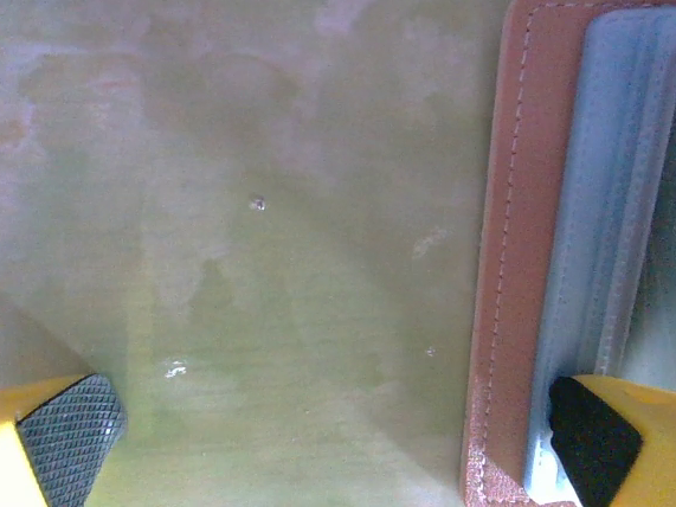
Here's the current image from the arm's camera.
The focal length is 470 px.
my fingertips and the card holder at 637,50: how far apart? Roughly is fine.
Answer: approximately 8 cm
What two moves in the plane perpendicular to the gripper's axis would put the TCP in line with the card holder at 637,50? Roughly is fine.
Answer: 5 cm right, 6 cm up
